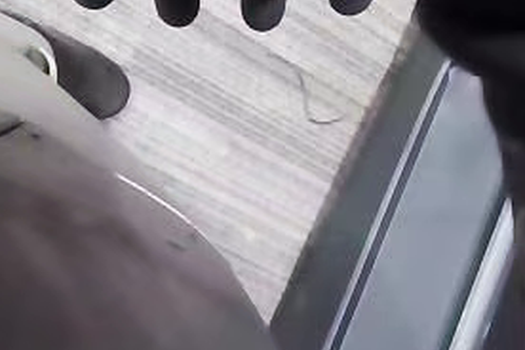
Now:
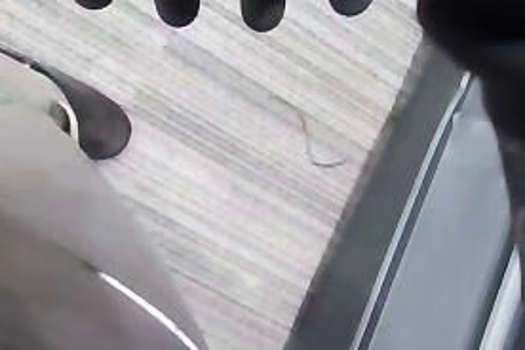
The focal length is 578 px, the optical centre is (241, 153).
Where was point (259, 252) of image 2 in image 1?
[258, 206]
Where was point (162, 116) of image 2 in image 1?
[161, 75]
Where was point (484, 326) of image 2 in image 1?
[475, 274]
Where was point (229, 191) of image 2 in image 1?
[228, 148]
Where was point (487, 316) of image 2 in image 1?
[479, 265]
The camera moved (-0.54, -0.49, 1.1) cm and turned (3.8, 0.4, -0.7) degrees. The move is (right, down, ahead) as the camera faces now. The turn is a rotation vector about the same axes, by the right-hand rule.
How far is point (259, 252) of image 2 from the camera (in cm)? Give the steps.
Same point in image 1: (258, 206)
Lens distortion: small
Without the rotation = (258, 206) rotated by (-3.8, -0.4, 0.7) degrees = (253, 245)
Shift in y = 245 - 252 = -7 px, too small to triangulate
Estimated depth: about 59.8 cm
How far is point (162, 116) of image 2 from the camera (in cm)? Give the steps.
Same point in image 1: (161, 75)
Lens distortion: small
Without the rotation = (161, 75) rotated by (-3.8, -0.4, 0.7) degrees = (158, 113)
Shift in x = 158 - 162 = -4 px, too small to triangulate
Estimated depth: about 58.8 cm
